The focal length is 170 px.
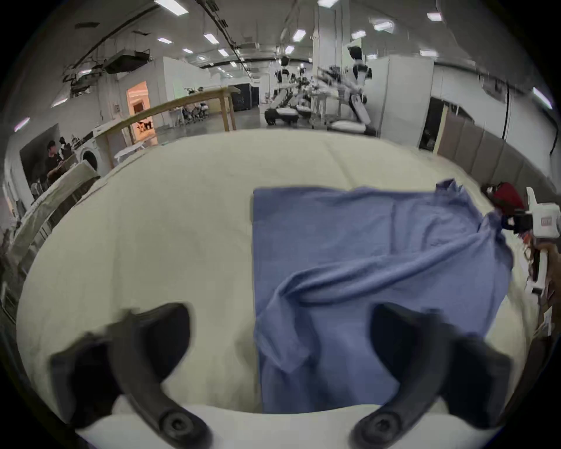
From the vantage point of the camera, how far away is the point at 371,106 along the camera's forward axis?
2537mm

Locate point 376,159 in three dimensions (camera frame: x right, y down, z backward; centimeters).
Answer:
(30.0, -20.6, -44.2)

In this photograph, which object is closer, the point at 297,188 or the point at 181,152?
the point at 297,188

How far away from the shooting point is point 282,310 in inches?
5.07

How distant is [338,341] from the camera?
0.107 metres

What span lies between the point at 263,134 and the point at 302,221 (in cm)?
55.5

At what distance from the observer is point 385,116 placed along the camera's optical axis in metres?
2.269

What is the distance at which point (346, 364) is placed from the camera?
9.1 centimetres

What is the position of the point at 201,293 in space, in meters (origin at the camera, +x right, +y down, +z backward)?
(-0.076, 0.066, -0.140)

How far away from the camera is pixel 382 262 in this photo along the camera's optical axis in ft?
0.526

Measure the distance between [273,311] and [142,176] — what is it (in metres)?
0.520

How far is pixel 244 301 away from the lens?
0.450 ft

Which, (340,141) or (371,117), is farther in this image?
(371,117)

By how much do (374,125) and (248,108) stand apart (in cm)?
601.1

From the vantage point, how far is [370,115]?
265.7 cm

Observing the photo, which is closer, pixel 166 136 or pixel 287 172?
pixel 287 172

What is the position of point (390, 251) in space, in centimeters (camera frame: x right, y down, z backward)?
(13.3, 3.2, -17.2)

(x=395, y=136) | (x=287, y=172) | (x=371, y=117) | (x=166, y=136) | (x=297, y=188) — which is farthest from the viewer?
(x=166, y=136)

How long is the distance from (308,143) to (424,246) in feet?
1.535

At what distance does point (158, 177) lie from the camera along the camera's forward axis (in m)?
0.348

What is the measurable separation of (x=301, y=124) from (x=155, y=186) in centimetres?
371.4

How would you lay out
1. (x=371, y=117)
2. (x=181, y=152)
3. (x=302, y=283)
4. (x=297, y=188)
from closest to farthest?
(x=302, y=283)
(x=297, y=188)
(x=181, y=152)
(x=371, y=117)

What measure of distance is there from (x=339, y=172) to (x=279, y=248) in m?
0.250
